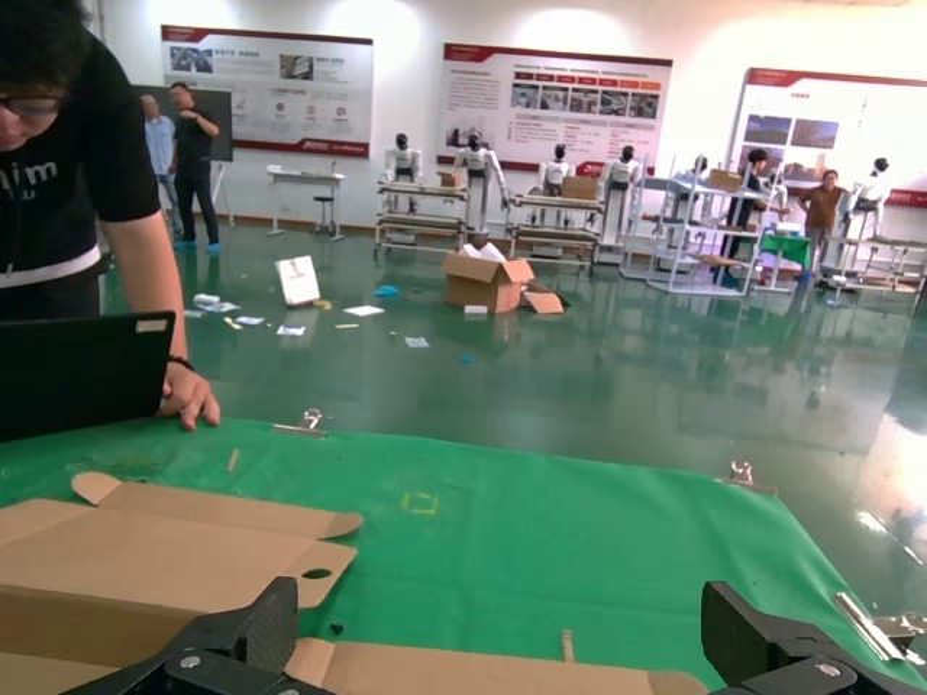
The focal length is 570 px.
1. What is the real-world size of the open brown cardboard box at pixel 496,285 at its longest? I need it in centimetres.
Around 56.3 cm
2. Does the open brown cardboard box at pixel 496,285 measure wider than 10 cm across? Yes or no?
Yes
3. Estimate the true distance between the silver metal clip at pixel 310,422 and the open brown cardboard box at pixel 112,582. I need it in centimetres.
Around 40.3 cm
